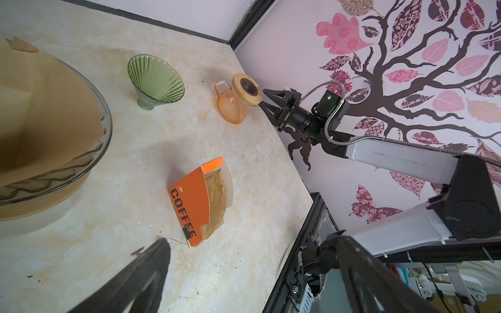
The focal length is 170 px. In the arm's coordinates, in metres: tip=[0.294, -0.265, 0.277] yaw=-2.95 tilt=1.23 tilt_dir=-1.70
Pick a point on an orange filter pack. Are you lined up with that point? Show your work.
Orange filter pack: pixel (195, 200)
Going straight down, the gripper lands at: (127, 275)
Gap right in the image ≈ 0.047 m
Gap up in the image ≈ 0.095 m
Image right, in the arm's axes = (cos(yaw), sin(yaw)) = (cos(-2.95), sin(-2.95)) = (-0.982, -0.190)
Image up, in the arm's axes = (-sin(yaw), cos(yaw)) = (0.190, -0.982)
Move = gap right * image right + gap up * image up = 0.047 * (-0.982, -0.190) + 0.095 * (0.190, -0.982) = (-0.028, -0.102) m
Goal = tip + move = (0.294, -0.265) + (-0.028, -0.102) = (0.266, -0.367) m
Distance to move = sqrt((-0.028)^2 + (-0.102)^2) = 0.106 m
Lined up (within 0.02 m)? 0.106 >= 0.02, so no
